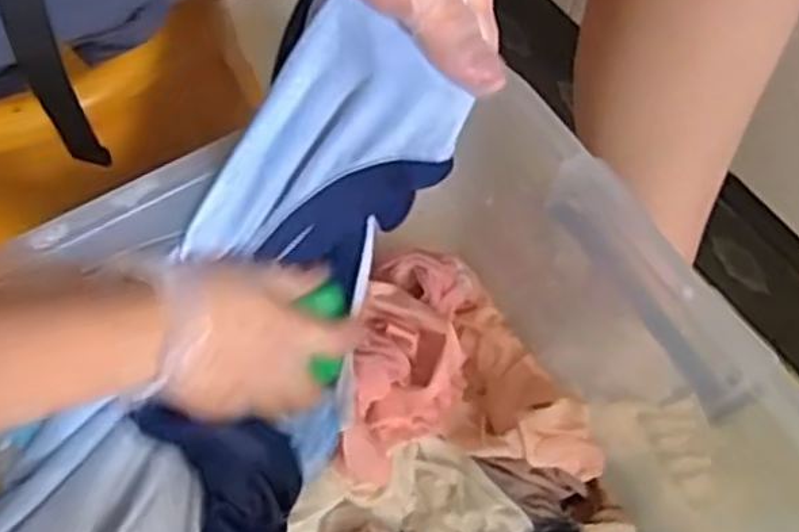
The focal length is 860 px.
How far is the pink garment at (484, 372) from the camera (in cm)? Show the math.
Edges: (338, 453), (602, 453)
True size ≈ 17.6 cm
Apparent size = 602 − 338 = 264 px
Distance from the camera = focal length × true size ÷ apparent size = 860 × 17.6 ÷ 264 = 57.3 cm
